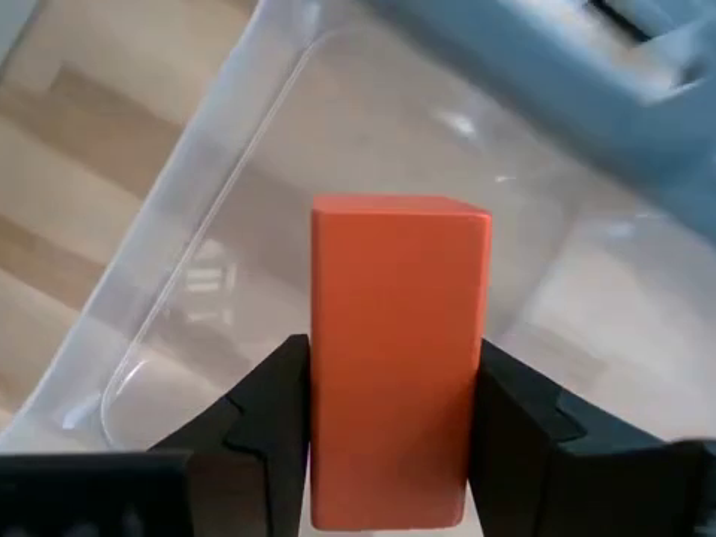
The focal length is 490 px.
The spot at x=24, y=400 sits 16.6 centimetres from the camera.
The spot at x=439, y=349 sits 8.2 centimetres from the camera.
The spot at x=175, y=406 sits 17.8 centimetres from the camera.
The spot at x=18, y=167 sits 15.4 centimetres from the camera.
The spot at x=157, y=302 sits 17.1 centimetres from the camera.
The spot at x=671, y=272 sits 19.8 centimetres from the camera.
